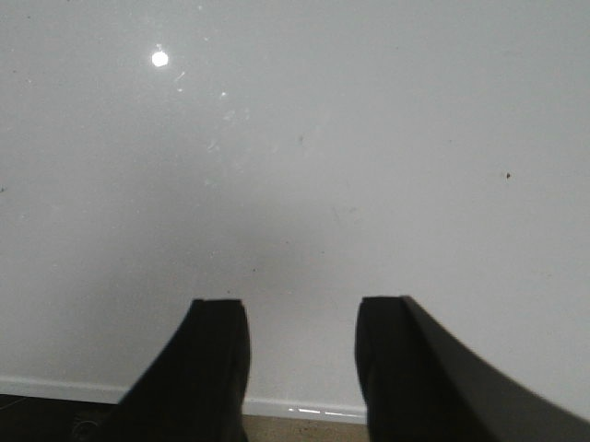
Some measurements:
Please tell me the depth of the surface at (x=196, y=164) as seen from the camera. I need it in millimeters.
316mm.
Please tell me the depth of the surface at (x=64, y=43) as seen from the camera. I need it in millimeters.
331mm.
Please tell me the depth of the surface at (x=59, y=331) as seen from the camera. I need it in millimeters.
285mm.
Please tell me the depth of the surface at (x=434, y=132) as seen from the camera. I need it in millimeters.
335mm.
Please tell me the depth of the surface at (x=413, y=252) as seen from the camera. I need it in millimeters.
312mm.
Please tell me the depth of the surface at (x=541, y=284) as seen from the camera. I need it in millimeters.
313mm.
